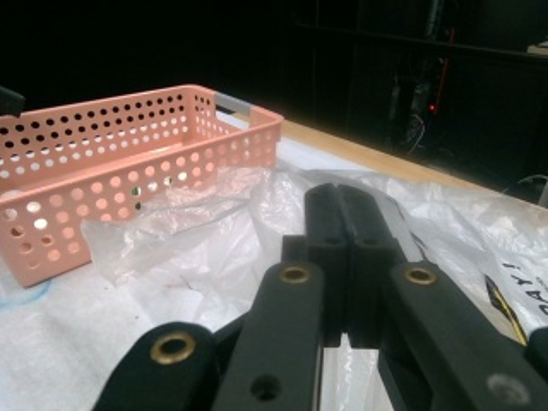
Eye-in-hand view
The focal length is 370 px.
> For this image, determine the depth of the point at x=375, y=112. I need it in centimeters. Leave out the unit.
164.3
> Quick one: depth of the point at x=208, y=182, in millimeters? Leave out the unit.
368
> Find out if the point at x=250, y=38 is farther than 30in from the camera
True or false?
True.
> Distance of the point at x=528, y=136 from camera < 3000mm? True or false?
True.
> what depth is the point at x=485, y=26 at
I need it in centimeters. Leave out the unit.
157.3
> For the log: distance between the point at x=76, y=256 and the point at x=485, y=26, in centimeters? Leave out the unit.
186.9
